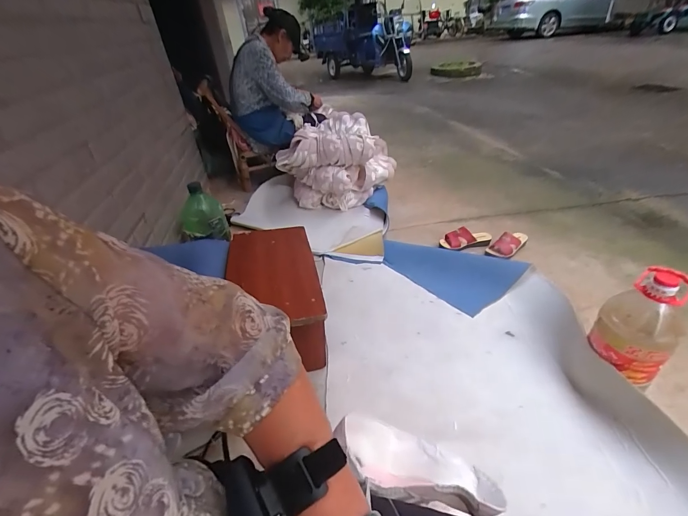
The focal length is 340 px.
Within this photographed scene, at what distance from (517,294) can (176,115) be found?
4.834 feet

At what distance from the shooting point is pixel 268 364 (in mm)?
278

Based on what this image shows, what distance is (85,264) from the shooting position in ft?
0.634

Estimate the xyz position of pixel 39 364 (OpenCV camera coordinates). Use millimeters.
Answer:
(-138, 48, 155)

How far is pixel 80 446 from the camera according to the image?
0.161m

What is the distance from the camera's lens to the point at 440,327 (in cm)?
106.4

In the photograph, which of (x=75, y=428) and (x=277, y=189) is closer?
(x=75, y=428)

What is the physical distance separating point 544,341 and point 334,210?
3.562 feet

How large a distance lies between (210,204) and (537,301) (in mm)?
1189

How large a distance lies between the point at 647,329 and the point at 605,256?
0.791 metres

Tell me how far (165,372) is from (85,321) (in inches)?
2.89

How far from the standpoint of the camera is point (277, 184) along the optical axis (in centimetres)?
194.0

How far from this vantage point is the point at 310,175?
1630 millimetres

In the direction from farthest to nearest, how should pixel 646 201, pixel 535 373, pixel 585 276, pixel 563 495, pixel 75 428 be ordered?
pixel 646 201 → pixel 585 276 → pixel 535 373 → pixel 563 495 → pixel 75 428

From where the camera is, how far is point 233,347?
0.921 ft

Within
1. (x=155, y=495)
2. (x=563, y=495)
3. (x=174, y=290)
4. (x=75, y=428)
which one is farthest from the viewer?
(x=563, y=495)

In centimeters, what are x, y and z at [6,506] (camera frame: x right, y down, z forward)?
(-13.4, 9.9, 13.6)

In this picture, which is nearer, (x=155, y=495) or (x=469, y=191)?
(x=155, y=495)

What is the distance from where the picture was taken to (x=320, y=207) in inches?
68.38

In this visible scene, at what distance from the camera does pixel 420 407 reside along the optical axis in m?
0.847

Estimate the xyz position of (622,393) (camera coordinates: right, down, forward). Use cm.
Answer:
(65.1, 31.7, 80.0)

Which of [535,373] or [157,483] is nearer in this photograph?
[157,483]

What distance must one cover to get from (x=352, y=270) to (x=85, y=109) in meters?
0.949
